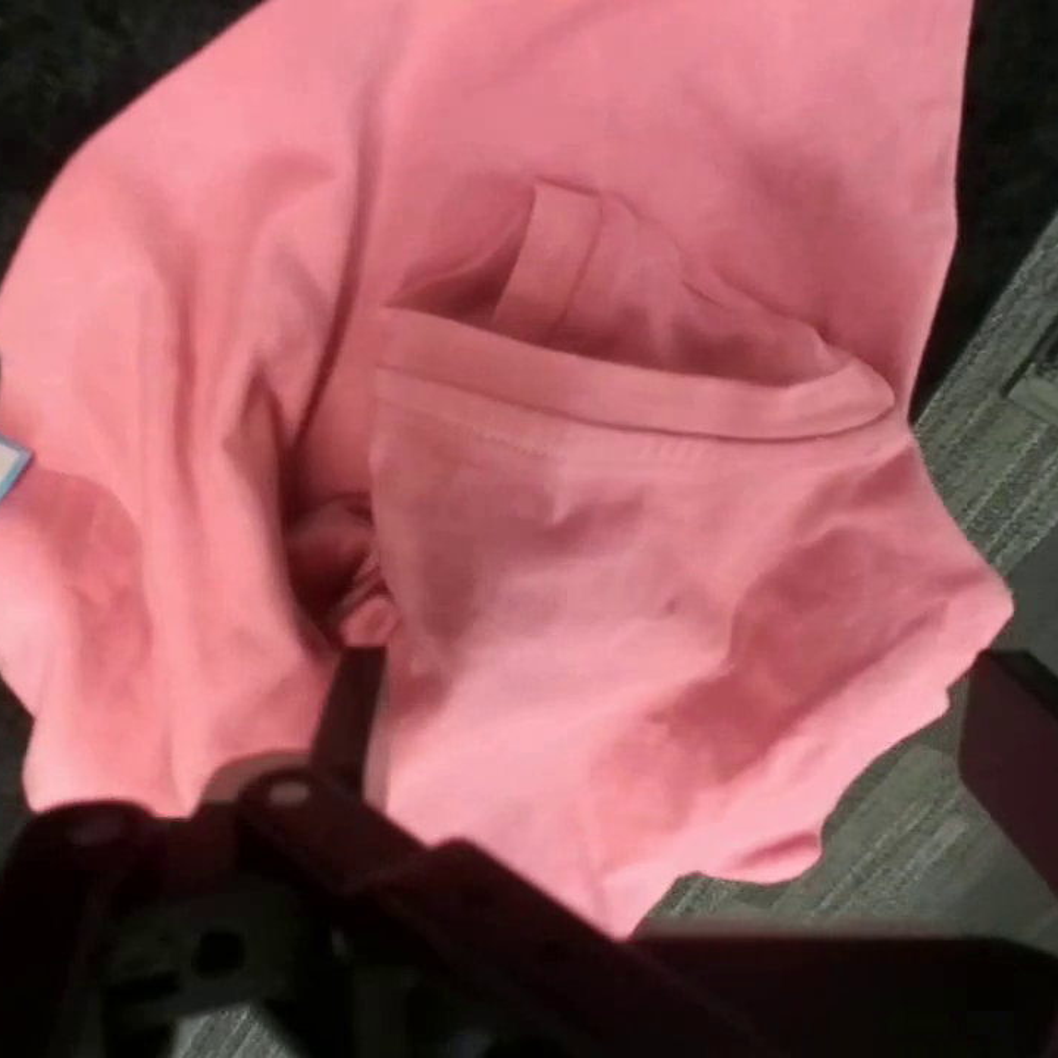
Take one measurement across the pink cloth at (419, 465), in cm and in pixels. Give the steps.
True size: about 18.5 cm
Edges: (34, 465), (922, 465)
Apparent size = 922 - 34 = 888 px
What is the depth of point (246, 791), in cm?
11.4
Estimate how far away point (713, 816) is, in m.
0.237
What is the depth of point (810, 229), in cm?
22.0
